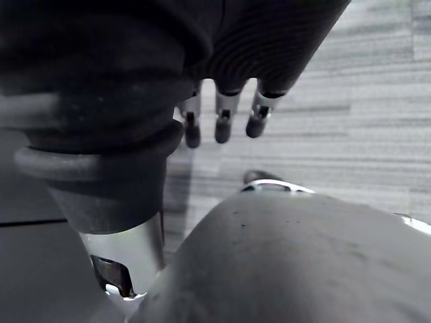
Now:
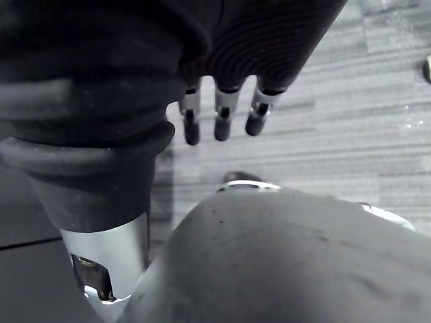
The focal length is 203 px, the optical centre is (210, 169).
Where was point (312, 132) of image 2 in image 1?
[344, 137]
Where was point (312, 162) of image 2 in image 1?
[341, 169]
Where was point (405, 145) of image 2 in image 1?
out of view
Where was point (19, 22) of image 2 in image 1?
on the gripper
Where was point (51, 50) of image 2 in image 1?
on the gripper
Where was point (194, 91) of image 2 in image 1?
on the gripper
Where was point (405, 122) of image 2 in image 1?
out of view
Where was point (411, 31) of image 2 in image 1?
out of view
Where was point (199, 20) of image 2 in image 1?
on the gripper
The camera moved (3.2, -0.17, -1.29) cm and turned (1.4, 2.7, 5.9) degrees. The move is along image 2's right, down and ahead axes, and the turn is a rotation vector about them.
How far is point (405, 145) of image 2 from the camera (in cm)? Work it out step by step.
Match in image 1: out of view, so can't triangulate
Depth ≈ 50.0 cm
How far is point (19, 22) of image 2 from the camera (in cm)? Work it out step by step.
Match in image 1: it moves with the camera, so can't triangulate
Depth ≈ 3.3 cm
